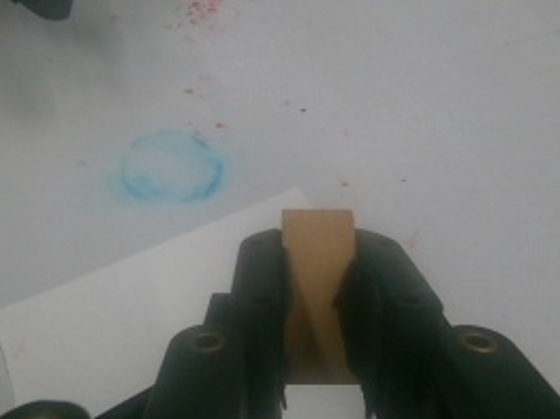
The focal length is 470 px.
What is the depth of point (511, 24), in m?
0.320
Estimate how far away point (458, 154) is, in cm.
25.4
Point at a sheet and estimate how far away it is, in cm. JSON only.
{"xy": [137, 291], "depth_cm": 19.4}
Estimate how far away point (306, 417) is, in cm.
17.7
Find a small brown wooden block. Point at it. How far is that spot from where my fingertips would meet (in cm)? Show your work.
Where the fingertips would meet: at (316, 283), depth ≈ 11.2 cm
Small brown wooden block: at (315, 270), depth ≈ 9.7 cm
Ahead = object depth - fingertip depth = 9.7 - 11.2 = -1.5 cm
Right of the fingertips ≈ -0.1 cm
Down from the fingertips ≈ -0.4 cm
Distance = √(ahead² + right² + down²) = √((-1.5)² + (-0.1)² + (-0.4)²) = 1.6 cm
